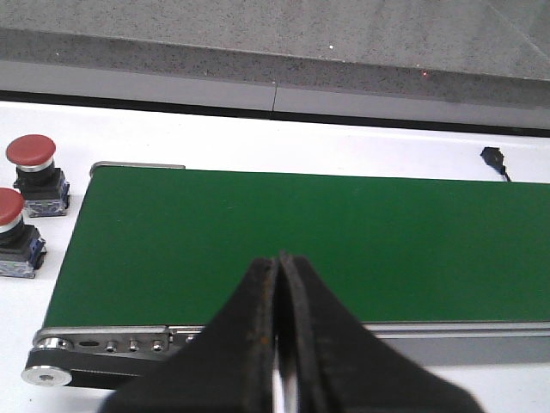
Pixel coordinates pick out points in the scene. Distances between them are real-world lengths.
Euclidean the spot at pixel <216, 201>–the spot at pixel <221, 128>:
204 mm
range the spot at pixel <253, 337> to the spot at pixel <109, 202>:
297 mm
depth difference (the spot at pixel <398, 32> farther than the spot at pixel <253, 337>):
515 mm
